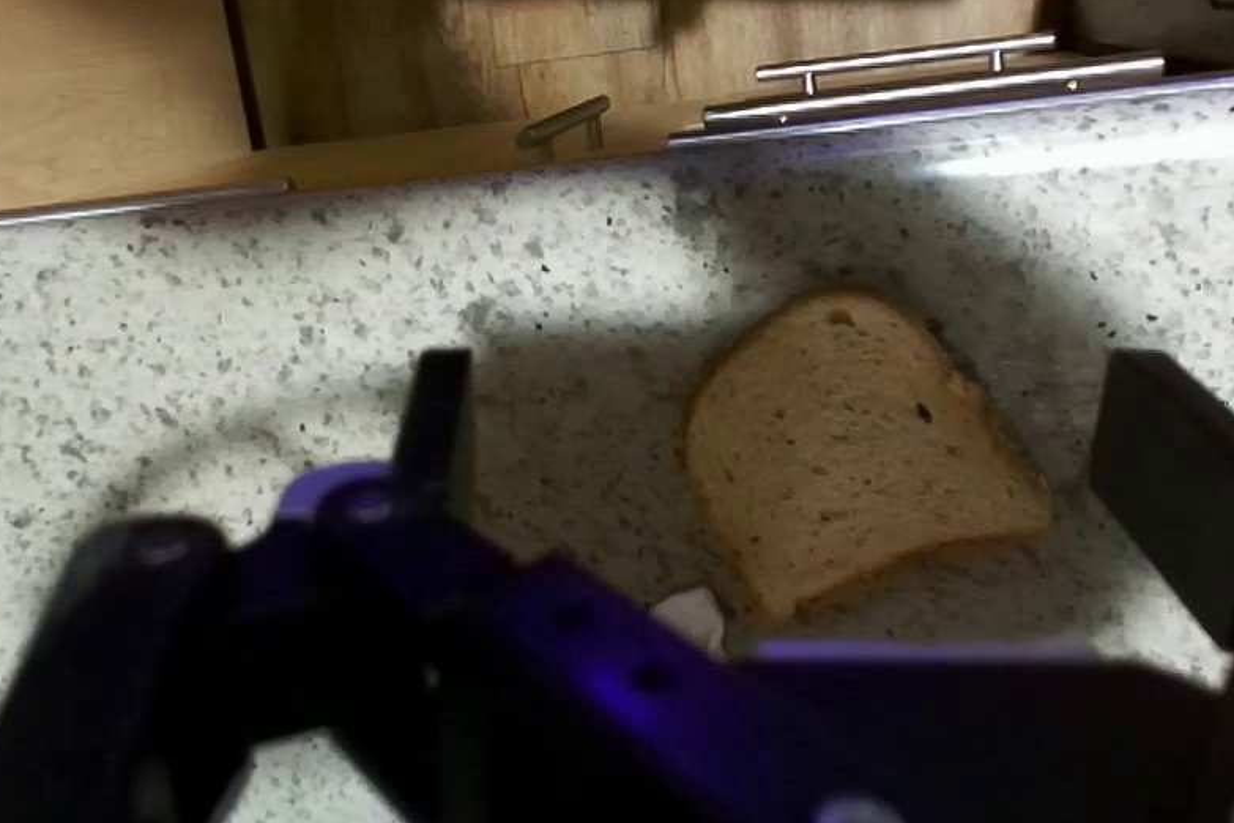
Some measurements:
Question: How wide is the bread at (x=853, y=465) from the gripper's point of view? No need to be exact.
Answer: About 92 mm, judging by the image.

